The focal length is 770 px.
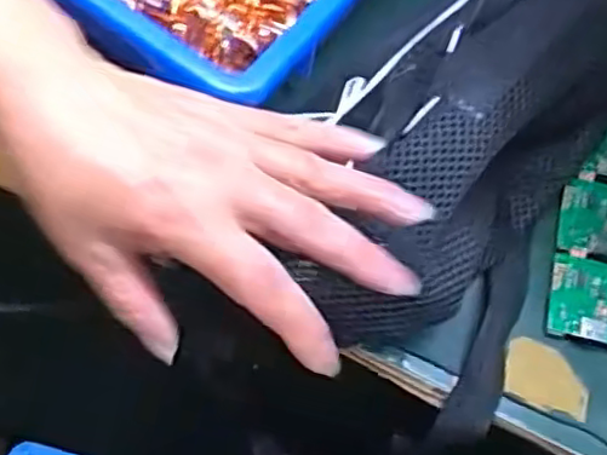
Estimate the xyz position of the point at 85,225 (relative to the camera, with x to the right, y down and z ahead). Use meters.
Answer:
(-0.078, -0.001, 0.273)

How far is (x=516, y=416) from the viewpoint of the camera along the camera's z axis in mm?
376

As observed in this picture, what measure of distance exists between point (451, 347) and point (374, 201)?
0.117 m

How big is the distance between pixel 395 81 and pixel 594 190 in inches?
5.14

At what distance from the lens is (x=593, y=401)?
382 millimetres

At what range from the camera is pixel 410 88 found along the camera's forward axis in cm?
37.6

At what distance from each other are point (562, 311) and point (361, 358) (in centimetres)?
10.5

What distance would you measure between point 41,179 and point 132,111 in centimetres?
4.1

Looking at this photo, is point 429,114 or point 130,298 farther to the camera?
point 429,114

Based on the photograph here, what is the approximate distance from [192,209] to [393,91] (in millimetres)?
147

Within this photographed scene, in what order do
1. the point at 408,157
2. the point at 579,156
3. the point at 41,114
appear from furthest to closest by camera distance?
1. the point at 579,156
2. the point at 408,157
3. the point at 41,114

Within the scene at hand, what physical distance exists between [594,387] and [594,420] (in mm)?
17

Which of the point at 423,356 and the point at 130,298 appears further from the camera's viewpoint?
the point at 423,356

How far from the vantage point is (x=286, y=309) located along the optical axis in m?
0.271

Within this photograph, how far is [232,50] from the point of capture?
15.94 inches

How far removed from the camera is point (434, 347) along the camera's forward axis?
0.381 meters

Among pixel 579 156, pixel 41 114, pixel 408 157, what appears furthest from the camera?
pixel 579 156

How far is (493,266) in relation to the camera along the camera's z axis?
1.300ft

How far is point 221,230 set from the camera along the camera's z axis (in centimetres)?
27.1

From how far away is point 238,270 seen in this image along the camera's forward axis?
0.883ft

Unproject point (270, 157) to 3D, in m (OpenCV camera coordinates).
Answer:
(-0.013, -0.027, 0.293)

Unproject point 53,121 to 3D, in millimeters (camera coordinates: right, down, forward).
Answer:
(-88, -37, 268)

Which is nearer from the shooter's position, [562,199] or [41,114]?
[41,114]
